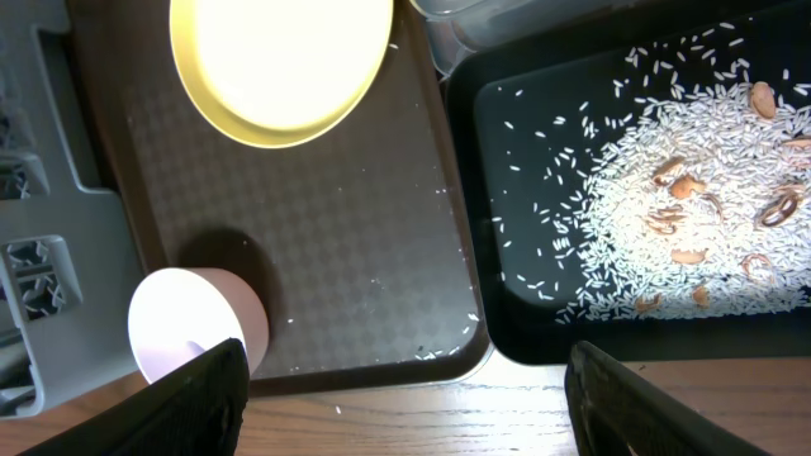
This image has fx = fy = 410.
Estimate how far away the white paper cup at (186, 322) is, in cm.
33.9
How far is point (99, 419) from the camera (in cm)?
6.3
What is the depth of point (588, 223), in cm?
25.9
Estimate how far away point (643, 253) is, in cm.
25.1
